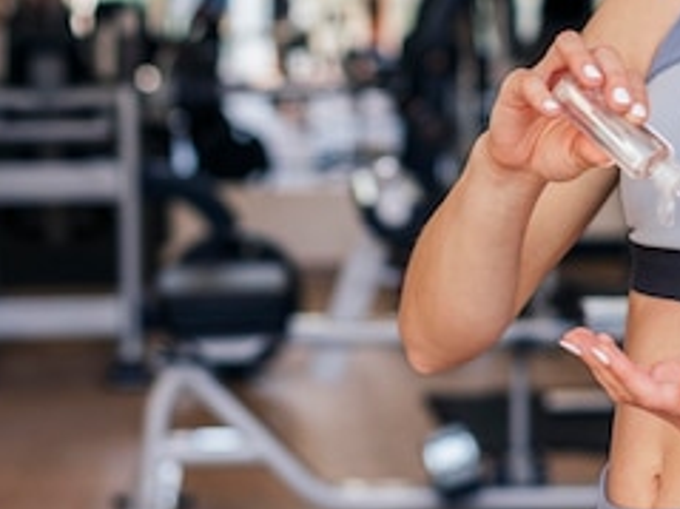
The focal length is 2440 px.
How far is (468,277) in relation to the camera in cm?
151

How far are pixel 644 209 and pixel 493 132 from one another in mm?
111

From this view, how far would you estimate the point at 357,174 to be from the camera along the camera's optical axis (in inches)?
300

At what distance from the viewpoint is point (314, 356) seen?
7.70 meters

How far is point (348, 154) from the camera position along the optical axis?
8907 mm

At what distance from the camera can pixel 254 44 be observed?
9824 millimetres

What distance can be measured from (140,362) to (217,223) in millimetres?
517

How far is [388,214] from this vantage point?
7297 millimetres

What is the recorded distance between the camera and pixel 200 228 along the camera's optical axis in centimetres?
972

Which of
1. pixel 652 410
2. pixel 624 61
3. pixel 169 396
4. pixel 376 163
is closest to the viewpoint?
pixel 652 410

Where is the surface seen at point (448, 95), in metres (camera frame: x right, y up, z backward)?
(0.32, 0.47, -7.14)

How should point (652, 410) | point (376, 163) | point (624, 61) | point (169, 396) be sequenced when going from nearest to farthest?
point (652, 410) < point (624, 61) < point (169, 396) < point (376, 163)

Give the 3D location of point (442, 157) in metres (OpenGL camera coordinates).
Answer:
(0.29, 0.27, -6.94)

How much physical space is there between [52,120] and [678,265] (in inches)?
243

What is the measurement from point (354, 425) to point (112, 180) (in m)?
1.29

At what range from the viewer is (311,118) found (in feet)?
32.7

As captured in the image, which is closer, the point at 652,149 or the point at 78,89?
the point at 652,149

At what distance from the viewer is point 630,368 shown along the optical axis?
4.11ft

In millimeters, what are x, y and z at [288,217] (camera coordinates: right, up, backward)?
(-205, 149, -9828)

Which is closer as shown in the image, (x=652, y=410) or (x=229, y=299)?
(x=652, y=410)

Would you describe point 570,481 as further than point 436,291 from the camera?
Yes

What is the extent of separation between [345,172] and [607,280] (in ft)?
3.65

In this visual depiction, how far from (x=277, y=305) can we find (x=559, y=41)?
4.04 meters
